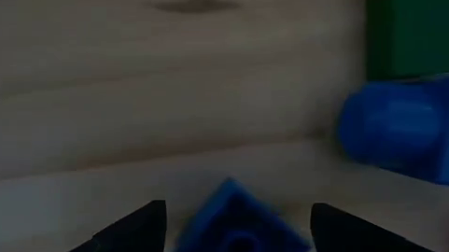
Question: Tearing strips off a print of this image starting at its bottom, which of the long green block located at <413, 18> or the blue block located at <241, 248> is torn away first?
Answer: the blue block

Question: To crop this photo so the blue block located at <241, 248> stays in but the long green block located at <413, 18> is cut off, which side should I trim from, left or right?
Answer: right

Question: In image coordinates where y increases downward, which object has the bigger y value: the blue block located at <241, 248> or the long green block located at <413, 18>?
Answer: the blue block

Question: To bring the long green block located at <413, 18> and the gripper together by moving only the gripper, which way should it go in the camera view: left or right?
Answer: right

